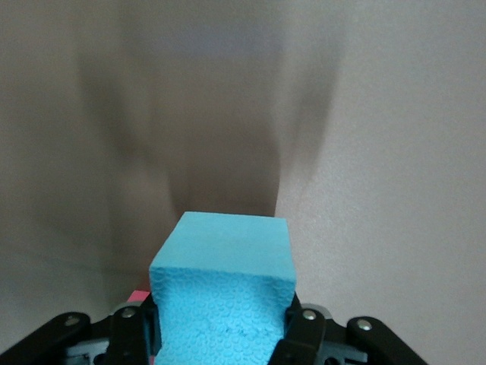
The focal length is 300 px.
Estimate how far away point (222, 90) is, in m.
0.168
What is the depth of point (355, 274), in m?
0.208
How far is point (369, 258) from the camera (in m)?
0.202
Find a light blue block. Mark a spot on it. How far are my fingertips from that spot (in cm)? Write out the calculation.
Where the fingertips would meet: pixel (226, 297), depth ≈ 16.4 cm
Light blue block: pixel (223, 271), depth ≈ 11.4 cm
Forward = object depth - fingertip depth = 11.4 - 16.4 = -5.0 cm
Right of the fingertips ≈ 0.2 cm
Down from the fingertips ≈ -2.9 cm
Distance = √(forward² + right² + down²) = √((-5.0)² + 0.2² + (-2.9)²) = 5.8 cm
